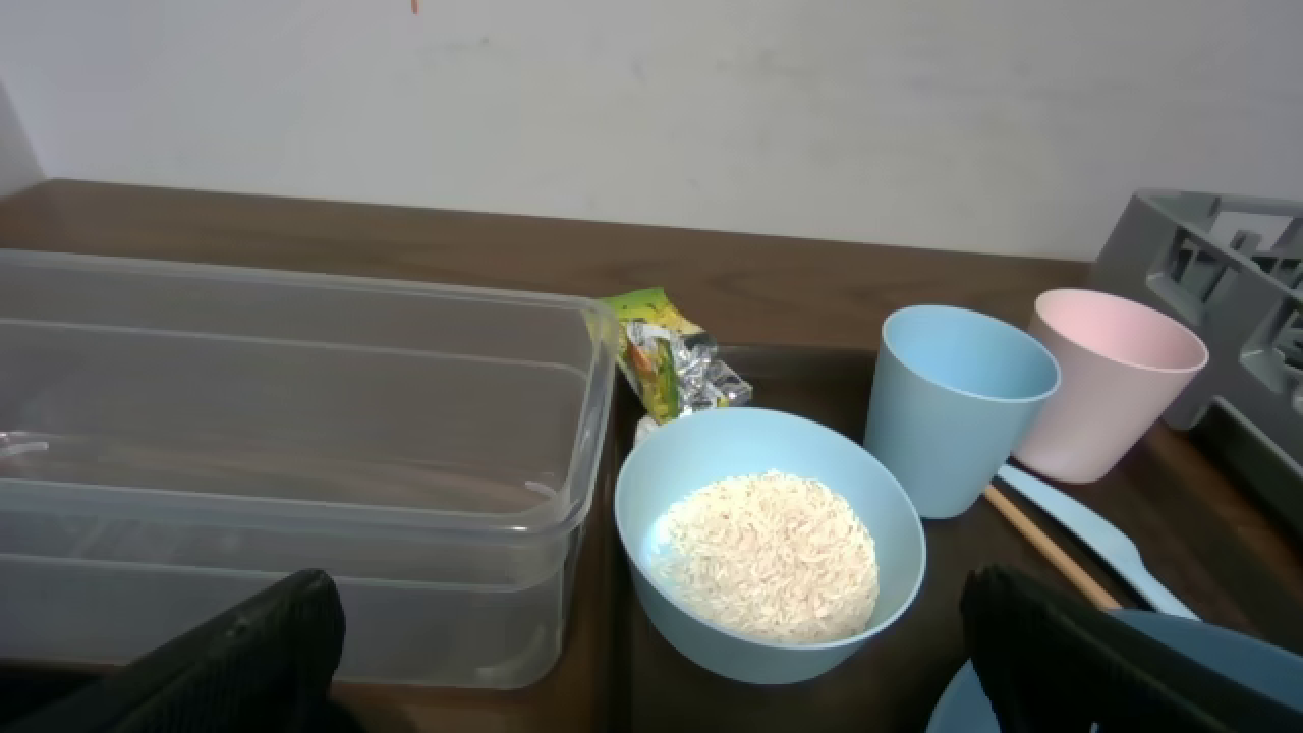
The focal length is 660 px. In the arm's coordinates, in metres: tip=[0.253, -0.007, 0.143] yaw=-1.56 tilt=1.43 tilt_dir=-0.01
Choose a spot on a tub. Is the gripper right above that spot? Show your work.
Tub: pixel (286, 469)
Where the gripper would land: below the picture
Error right in the picture ≈ -0.161 m
Error up in the picture ≈ 0.173 m
Picture right, in the arm's axes = (cos(yaw), sin(yaw)) = (cos(-1.56), sin(-1.56)) = (0.011, -1.000)
Picture up, in the arm's axes = (-sin(yaw), cos(yaw)) = (1.000, 0.011)
Move = error right × picture right + error up × picture up = -0.161 × (0.011, -1.000) + 0.173 × (1.000, 0.011) = (0.171, 0.163) m
New position = tip + move = (0.253, -0.007) + (0.171, 0.163) = (0.424, 0.156) m
Length of the move = √(0.171² + 0.163²) = 0.236 m
Lined up (within 0.02 m)? 0.236 ≥ 0.02, so no
